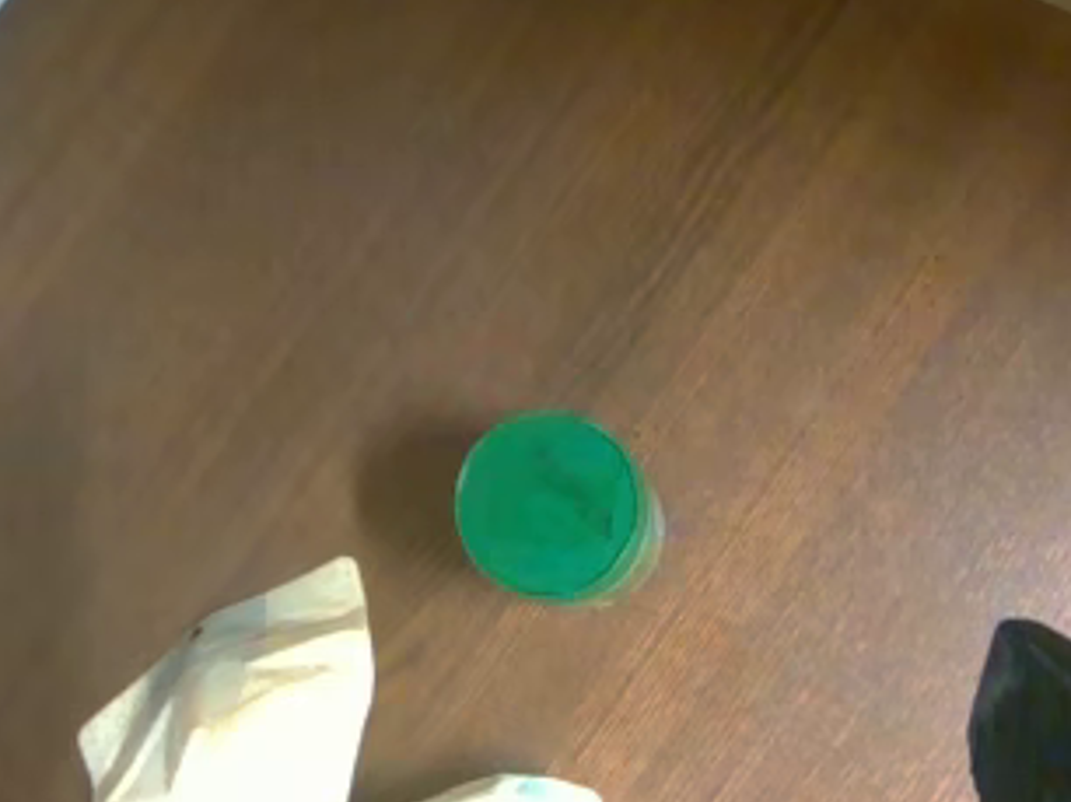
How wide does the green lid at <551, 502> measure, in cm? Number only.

6.7

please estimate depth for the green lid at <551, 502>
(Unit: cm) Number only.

40.0

